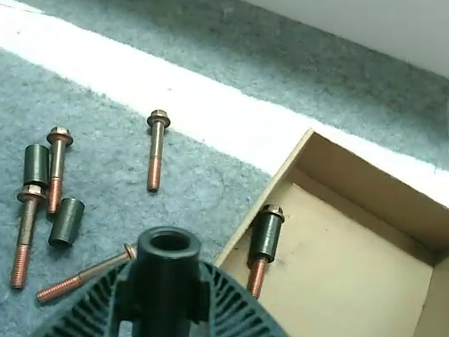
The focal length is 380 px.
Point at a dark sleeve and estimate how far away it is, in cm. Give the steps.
Pixel: (164, 287)
Edges: (126, 285), (198, 295)
Size in the image = √((198 − 126)² + (295 − 285)²) = 73 px
Real size ≈ 2.1 cm
Depth = focal length × real size / size in the image = 380 × 2.1 / 73 = 10.9 cm
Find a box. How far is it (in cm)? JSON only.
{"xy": [346, 274], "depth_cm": 29.6}
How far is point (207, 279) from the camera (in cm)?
11.1
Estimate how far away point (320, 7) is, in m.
0.427
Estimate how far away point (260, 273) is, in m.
0.276
